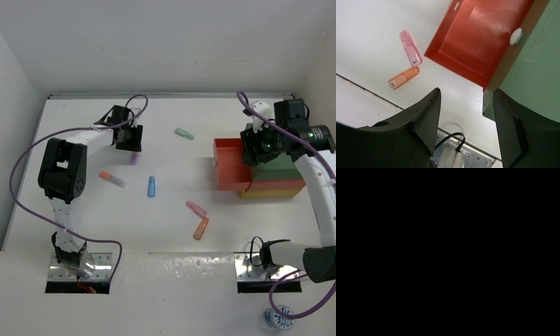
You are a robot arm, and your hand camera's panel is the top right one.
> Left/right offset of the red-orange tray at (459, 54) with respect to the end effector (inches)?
Left: 0.6 inches
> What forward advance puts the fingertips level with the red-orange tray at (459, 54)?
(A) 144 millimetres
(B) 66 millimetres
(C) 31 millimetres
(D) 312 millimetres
A
